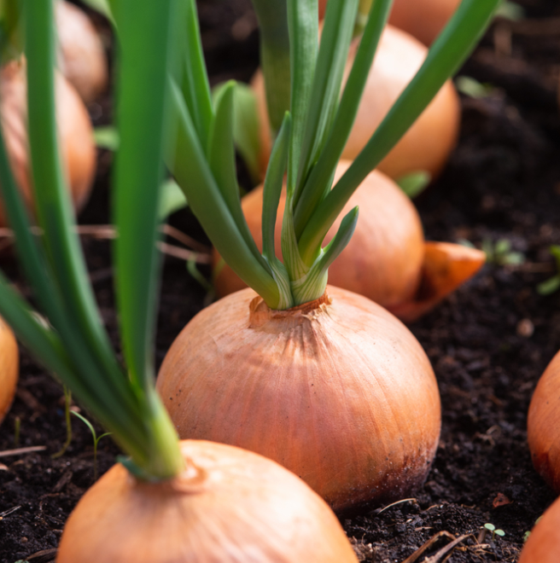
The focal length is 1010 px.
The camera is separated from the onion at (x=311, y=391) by 25.9 cm.
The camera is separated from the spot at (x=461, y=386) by 35.4 cm.
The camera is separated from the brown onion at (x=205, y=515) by 21.5 cm.
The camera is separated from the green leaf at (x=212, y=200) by 23.8 cm.
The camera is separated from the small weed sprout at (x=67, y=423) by 31.1 cm.
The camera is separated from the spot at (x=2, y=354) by 30.9 cm.
